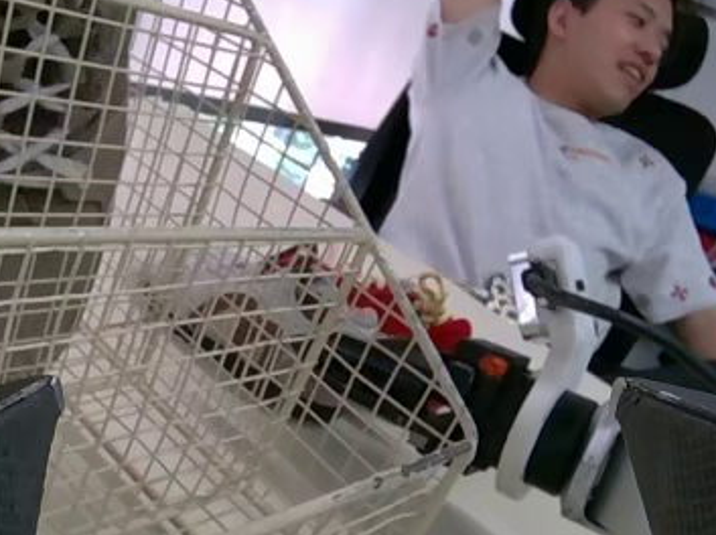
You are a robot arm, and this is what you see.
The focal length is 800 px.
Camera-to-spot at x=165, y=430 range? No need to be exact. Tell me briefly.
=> The camera is 35cm from the spot at x=165, y=430.
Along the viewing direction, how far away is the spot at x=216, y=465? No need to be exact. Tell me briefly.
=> 34cm from the camera.
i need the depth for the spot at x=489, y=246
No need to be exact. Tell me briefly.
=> About 101cm from the camera.
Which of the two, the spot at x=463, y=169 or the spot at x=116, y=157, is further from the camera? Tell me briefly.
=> Farther: the spot at x=463, y=169
